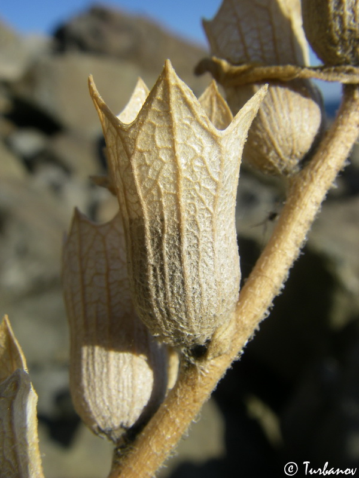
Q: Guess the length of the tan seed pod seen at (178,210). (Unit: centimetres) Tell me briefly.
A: Maybe 2.4 centimeters.
